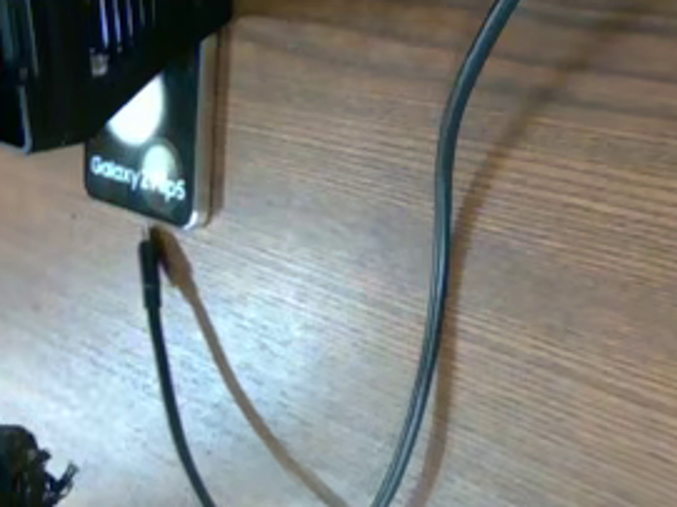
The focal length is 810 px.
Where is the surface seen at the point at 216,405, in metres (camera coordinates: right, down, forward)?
(-0.043, 0.054, 0.308)

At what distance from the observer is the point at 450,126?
0.697ft

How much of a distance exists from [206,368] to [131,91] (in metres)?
0.111

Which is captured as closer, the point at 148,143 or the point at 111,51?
the point at 111,51

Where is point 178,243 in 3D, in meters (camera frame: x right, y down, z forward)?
(-0.058, -0.004, 0.310)

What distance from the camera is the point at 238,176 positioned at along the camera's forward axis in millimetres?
282

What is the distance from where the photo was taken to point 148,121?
0.300 m

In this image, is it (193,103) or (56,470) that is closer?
(193,103)

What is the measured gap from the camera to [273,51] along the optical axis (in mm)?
262

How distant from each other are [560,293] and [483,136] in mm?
46

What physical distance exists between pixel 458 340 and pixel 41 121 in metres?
0.125

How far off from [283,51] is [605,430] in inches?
5.90

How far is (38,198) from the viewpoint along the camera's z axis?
375 millimetres

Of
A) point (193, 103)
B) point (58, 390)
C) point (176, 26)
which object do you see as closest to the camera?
point (176, 26)

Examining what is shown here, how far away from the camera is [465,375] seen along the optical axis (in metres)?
0.228

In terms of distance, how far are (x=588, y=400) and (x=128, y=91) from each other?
0.156 meters

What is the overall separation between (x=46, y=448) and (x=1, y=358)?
0.052m

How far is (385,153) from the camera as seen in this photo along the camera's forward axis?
236mm

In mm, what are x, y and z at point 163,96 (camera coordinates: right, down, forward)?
(-61, -56, 292)

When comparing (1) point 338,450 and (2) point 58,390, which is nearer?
(1) point 338,450

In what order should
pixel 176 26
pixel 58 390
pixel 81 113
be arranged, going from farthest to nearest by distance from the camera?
pixel 58 390
pixel 176 26
pixel 81 113

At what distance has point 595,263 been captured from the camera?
0.641 ft

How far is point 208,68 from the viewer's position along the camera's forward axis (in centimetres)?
28.1
